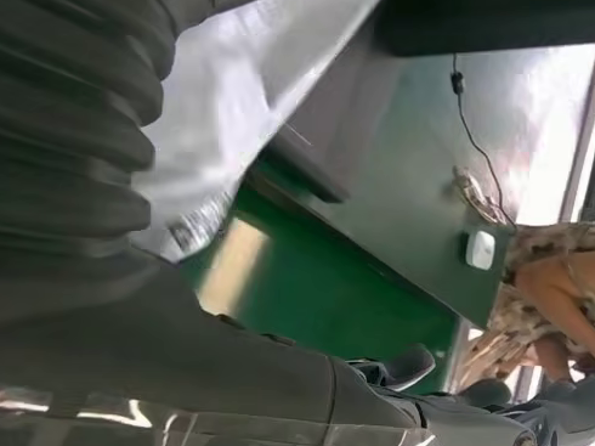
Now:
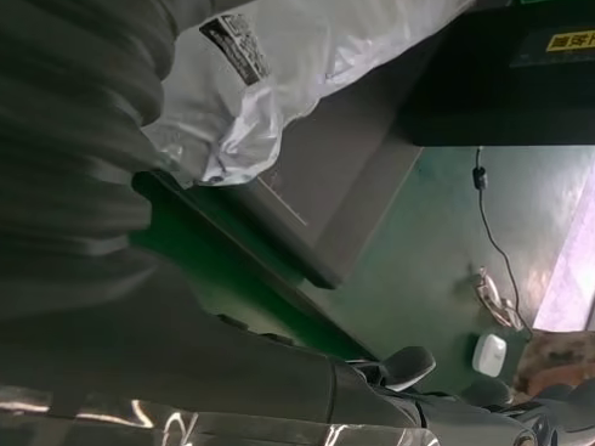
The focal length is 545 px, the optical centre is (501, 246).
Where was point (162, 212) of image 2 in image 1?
hidden
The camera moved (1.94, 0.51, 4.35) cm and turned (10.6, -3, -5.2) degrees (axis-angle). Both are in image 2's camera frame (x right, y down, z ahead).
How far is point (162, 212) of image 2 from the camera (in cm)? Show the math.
Same point in image 1: hidden, so can't triangulate
Depth: about 36.6 cm
